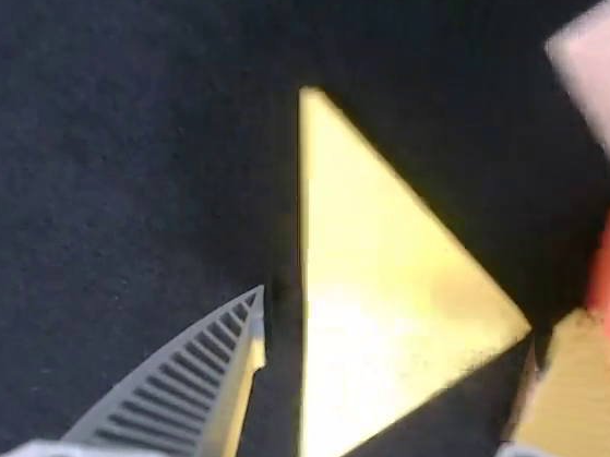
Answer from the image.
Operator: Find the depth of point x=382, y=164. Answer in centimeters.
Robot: 10.1 centimeters.
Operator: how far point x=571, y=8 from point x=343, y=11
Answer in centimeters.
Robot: 4.0 centimeters.
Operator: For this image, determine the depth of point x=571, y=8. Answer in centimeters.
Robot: 8.8 centimeters.
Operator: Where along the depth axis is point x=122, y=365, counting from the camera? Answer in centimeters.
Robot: 12.2 centimeters.
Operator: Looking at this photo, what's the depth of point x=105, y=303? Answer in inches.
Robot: 4.6 inches.
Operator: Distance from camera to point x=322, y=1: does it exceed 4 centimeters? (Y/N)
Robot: Y.
